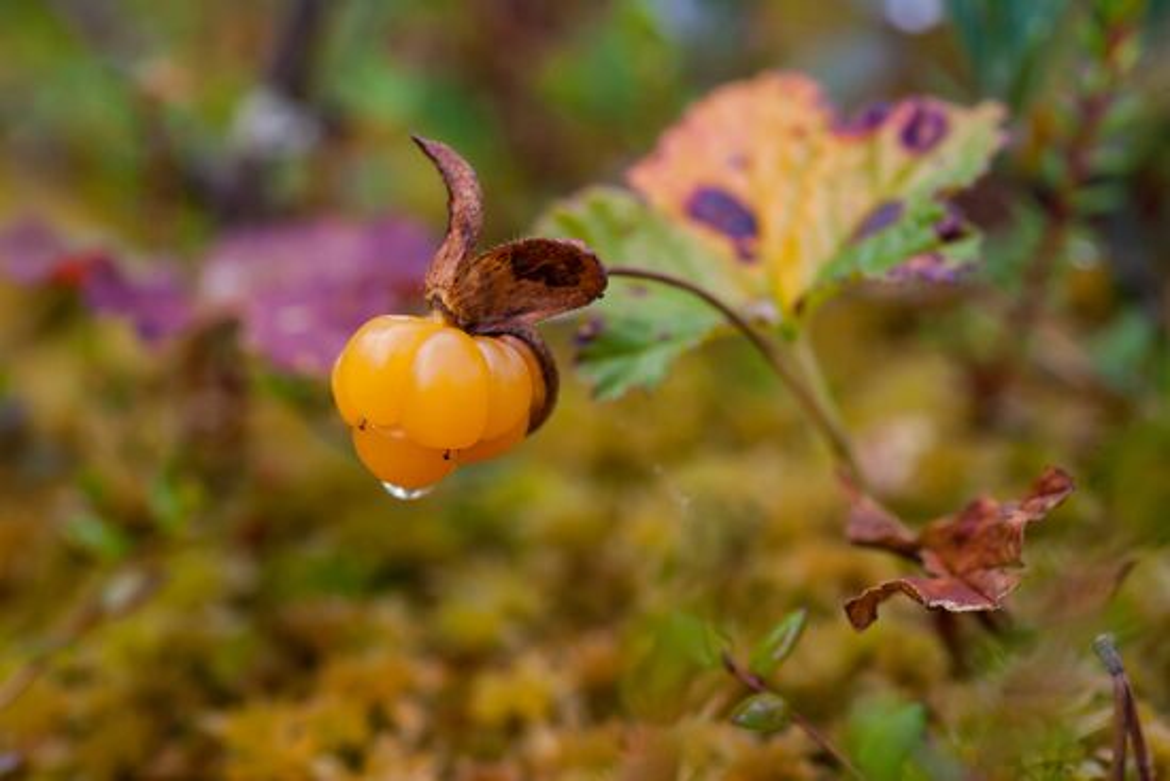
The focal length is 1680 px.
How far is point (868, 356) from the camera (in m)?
0.219
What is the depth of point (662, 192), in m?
0.151
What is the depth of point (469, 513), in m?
0.185
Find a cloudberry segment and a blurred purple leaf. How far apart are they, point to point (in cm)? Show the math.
Cloudberry segment: pixel (447, 392), depth ≈ 11.5 cm
Blurred purple leaf: pixel (313, 284), depth ≈ 17.5 cm
Gap across the image ≈ 2.2 cm
Depth gap = 17.5 - 11.5 = 6.0 cm
Distance = √(gap across the image² + depth gap²) = √(2.2² + 6.0²) = 6.4 cm
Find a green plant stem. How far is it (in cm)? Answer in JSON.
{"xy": [779, 367], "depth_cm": 13.7}
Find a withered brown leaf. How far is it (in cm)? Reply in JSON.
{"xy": [954, 550], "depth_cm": 12.9}
